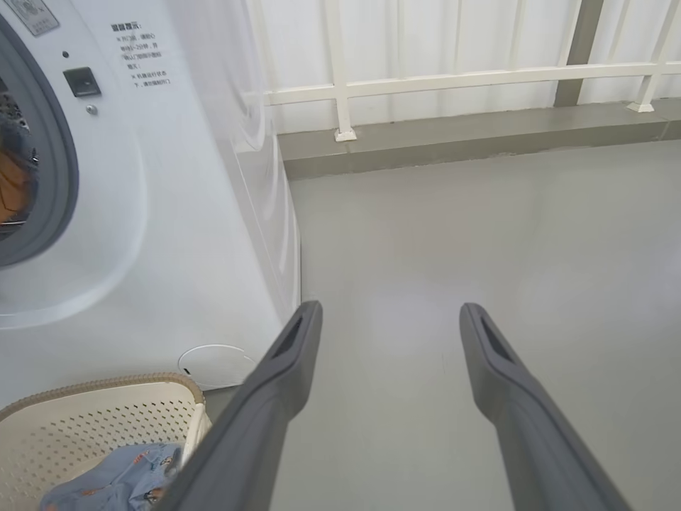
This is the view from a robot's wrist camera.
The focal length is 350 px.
**How much farther off is the surface at (13, 299) than the surface at (162, 59) in metres?**
about 0.157 m

**How much farther off is the surface at (643, 115) than the surface at (19, 383) in metres?**
about 0.551 m

**How much farther off is the surface at (572, 283) than the surface at (645, 402) in metres?**
about 0.184 m

**How much farther off is the white railing at (494, 79) than the surface at (46, 339) in metres?**
about 0.575 m

**Between the surface at (19, 383) and the white railing at (494, 79), how far is it in metres?**
about 1.264 m

